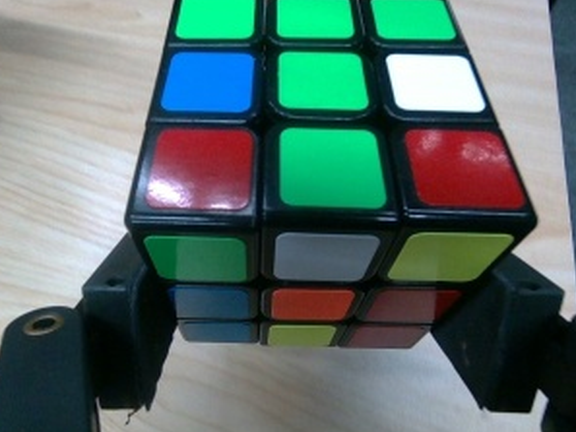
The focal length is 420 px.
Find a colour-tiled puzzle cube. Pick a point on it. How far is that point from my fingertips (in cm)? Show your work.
Where the fingertips would meet: at (290, 249), depth ≈ 11.2 cm
Colour-tiled puzzle cube: at (330, 208), depth ≈ 5.9 cm
Ahead = object depth - fingertip depth = 5.9 - 11.2 = -5.3 cm
Right of the fingertips ≈ 0.1 cm
Down from the fingertips ≈ -0.9 cm
Total distance = √(ahead² + right² + down²) = √((-5.3)² + 0.1² + (-0.9)²) = 5.4 cm
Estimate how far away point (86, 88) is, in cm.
24.8
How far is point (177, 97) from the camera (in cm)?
7.0
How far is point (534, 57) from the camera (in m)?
0.267
